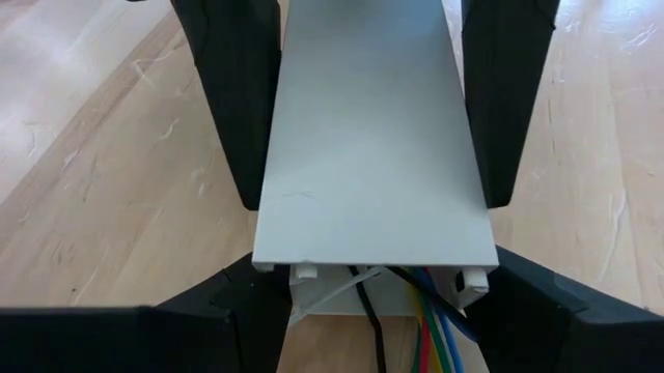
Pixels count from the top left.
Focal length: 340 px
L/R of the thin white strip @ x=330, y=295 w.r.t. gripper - Left.
